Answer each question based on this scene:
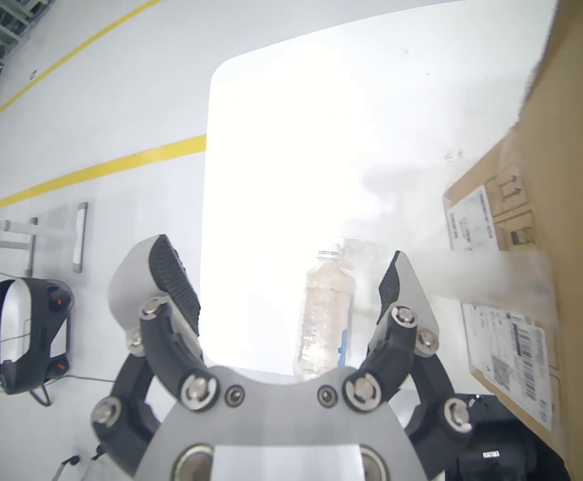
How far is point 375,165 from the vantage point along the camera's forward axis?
0.324 metres

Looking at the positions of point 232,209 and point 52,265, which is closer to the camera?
point 232,209

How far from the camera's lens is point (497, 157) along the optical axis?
164mm

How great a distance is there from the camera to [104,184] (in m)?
1.417

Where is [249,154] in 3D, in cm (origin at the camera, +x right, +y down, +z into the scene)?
(-6.1, -16.0, 39.1)

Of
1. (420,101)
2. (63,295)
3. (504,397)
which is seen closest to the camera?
(504,397)

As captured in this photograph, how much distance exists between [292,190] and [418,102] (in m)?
0.231

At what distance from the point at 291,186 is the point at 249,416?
337 mm

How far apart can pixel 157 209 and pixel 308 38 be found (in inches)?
46.59

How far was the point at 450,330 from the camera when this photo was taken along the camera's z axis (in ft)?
0.891

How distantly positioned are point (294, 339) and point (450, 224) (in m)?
0.271

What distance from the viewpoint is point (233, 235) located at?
383mm

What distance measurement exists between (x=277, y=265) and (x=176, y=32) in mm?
2003

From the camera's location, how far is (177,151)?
1263 millimetres

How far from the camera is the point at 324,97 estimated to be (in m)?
0.360

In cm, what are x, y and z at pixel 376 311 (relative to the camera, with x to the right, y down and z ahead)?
(12.9, 9.6, 30.1)

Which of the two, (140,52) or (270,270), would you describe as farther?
(140,52)

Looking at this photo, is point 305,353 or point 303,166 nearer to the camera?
point 305,353

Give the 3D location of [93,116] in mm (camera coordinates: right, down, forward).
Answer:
(-1464, -972, 1564)

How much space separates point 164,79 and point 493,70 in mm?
1773

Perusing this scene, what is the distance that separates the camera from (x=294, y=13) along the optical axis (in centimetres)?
115.2

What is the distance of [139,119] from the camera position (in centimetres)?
140.2

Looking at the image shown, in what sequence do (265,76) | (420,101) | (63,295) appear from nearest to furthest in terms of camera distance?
(420,101), (265,76), (63,295)
